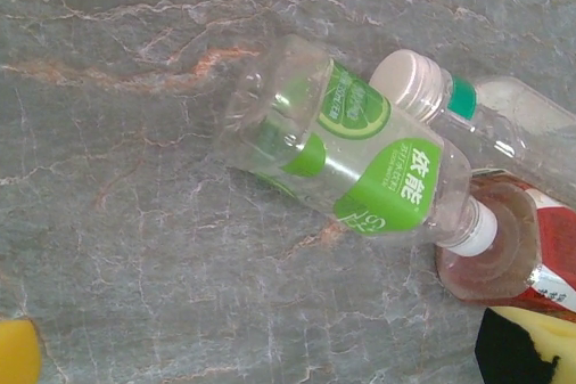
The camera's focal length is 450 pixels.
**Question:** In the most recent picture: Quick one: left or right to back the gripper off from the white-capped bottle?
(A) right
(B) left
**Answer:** B

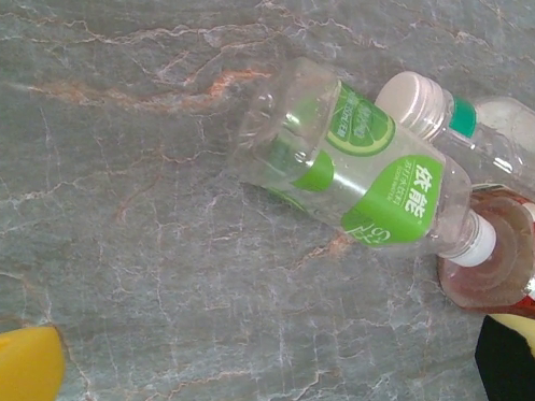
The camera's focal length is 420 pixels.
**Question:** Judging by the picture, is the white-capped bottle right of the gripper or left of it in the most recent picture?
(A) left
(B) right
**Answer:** B

